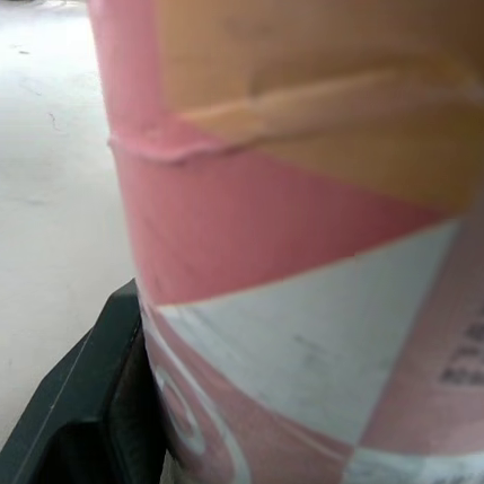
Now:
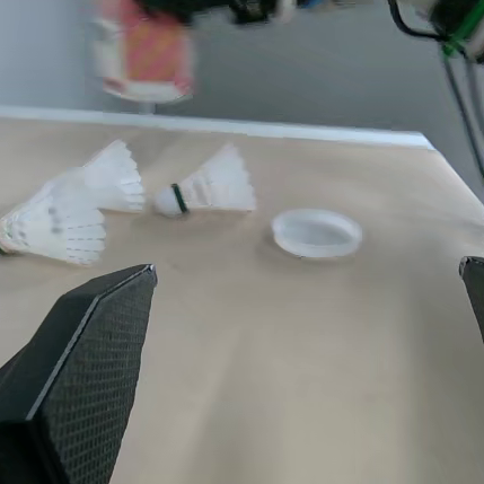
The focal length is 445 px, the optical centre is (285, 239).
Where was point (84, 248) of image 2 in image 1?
out of view
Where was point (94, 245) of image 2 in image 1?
out of view
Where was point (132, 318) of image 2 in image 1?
on the gripper
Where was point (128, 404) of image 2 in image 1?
on the gripper
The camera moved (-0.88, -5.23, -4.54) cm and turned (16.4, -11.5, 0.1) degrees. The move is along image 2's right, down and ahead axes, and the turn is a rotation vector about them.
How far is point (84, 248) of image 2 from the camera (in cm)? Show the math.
In image 1: out of view, so can't triangulate
Estimated depth ≈ 29.4 cm
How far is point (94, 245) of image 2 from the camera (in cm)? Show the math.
In image 1: out of view, so can't triangulate
Estimated depth ≈ 30.4 cm
